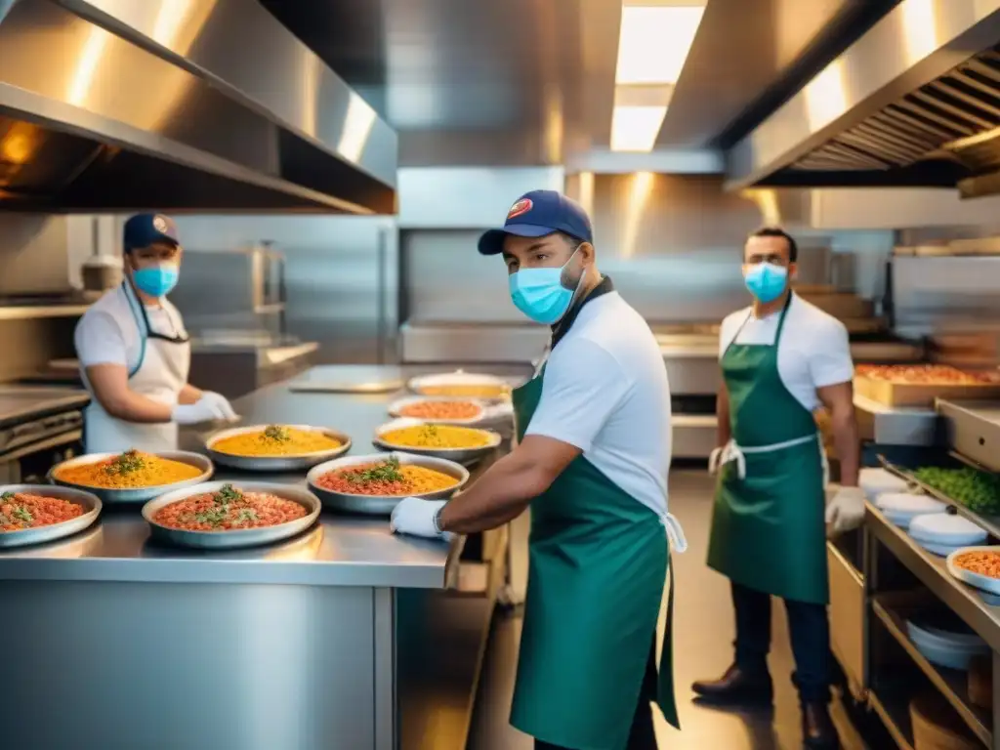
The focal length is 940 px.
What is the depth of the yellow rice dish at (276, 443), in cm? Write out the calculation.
Endpoints: (209, 443), (343, 440)
True size ≈ 38.8 cm
Apparent size = √((343 − 209)² + (443 − 440)²) = 134 px
Depth = focal length × true size ÷ apparent size = 940 × 38.8 ÷ 134 = 272.2 cm
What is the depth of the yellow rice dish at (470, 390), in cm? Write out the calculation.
Endpoints: (418, 392), (510, 390)
True size ≈ 39.5 cm
Apparent size = √((510 − 418)² + (392 − 390)²) = 92 px
Depth = focal length × true size ÷ apparent size = 940 × 39.5 ÷ 92 = 403.6 cm
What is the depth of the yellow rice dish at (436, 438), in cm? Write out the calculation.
Endpoints: (380, 435), (492, 435)
True size ≈ 34.3 cm
Apparent size = 492 − 380 = 112 px
Depth = focal length × true size ÷ apparent size = 940 × 34.3 ÷ 112 = 287.9 cm
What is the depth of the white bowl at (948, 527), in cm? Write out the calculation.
Endpoints: (909, 524), (987, 536)
True size ≈ 20.6 cm
Apparent size = √((987 − 909)² + (536 − 524)²) = 79 px
Depth = focal length × true size ÷ apparent size = 940 × 20.6 ÷ 79 = 245.1 cm
